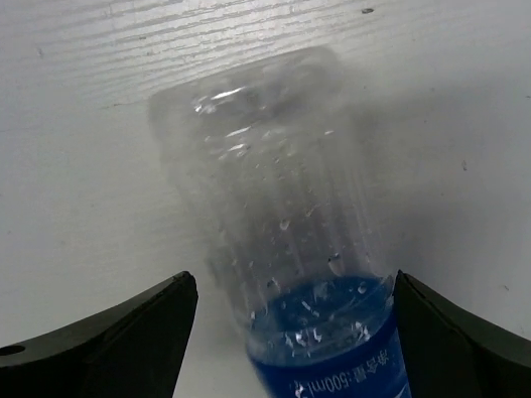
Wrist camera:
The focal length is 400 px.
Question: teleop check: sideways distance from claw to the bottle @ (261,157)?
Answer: left: 0.015 m

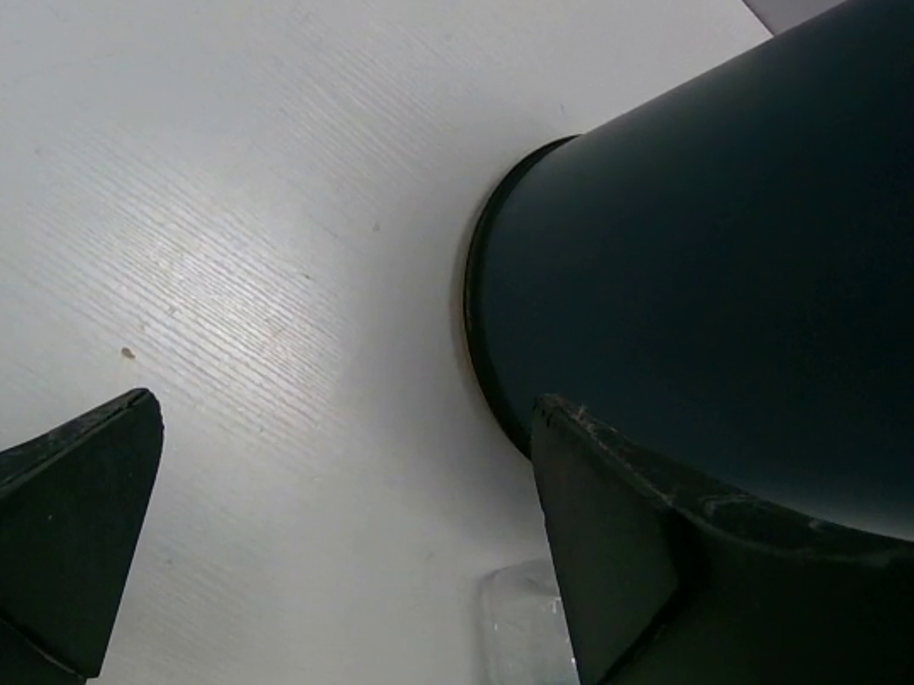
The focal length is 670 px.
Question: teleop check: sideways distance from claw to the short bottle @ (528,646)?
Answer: right: 0.101 m

